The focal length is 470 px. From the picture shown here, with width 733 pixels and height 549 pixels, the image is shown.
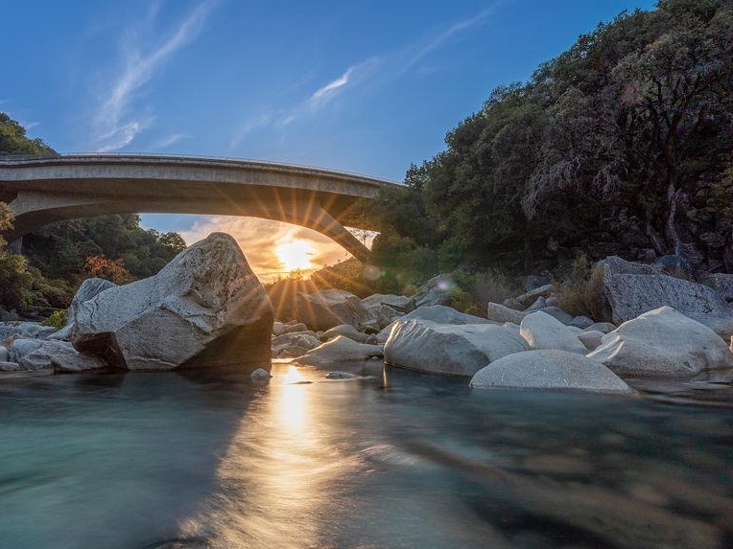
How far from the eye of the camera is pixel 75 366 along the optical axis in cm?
703

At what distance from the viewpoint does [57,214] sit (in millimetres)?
34471

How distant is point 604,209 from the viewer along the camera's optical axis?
57.3ft

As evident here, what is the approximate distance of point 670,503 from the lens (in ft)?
6.62

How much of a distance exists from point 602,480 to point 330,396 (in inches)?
121

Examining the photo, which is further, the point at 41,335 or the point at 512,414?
the point at 41,335

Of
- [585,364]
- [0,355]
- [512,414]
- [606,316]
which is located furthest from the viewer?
[606,316]

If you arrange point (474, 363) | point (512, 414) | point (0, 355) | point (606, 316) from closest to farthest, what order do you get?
point (512, 414) → point (474, 363) → point (0, 355) → point (606, 316)

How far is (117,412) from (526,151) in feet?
49.7

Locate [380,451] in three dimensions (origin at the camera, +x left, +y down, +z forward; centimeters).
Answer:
(-8, 110, 291)

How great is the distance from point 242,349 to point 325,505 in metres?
6.09

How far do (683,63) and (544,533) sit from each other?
15.4 metres

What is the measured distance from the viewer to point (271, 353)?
370 inches

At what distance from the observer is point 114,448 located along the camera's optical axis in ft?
9.79

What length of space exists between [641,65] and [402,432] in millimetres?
14007

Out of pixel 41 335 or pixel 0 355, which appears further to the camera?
pixel 41 335

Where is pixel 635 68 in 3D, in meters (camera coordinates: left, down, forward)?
(-7.52, -5.79, 13.33)

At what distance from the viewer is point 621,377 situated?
538 centimetres

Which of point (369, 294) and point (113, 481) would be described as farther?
point (369, 294)

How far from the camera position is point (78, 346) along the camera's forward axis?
7.03m

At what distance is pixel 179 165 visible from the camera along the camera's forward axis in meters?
32.2

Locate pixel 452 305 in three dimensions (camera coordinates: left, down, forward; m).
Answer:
(-2.51, 0.90, 13.89)

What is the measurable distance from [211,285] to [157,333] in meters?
1.04
